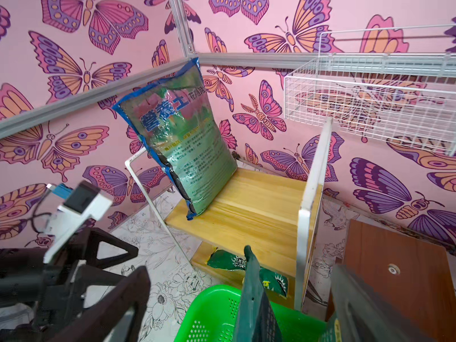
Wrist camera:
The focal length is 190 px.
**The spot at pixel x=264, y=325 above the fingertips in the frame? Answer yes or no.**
No.

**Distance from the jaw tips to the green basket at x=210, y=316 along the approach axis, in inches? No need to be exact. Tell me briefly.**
7 inches forward.

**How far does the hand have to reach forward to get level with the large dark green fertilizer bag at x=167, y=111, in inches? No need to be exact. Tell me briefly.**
Something like 10 inches.

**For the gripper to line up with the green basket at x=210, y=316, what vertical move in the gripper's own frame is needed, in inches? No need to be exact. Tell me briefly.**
Looks like 14 inches down.

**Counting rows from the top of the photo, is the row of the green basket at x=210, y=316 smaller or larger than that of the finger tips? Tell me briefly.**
The row number is larger for the green basket at x=210, y=316.

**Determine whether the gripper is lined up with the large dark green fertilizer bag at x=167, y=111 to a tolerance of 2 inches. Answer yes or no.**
no

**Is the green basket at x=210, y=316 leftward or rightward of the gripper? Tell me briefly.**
Left, as far as I can tell.

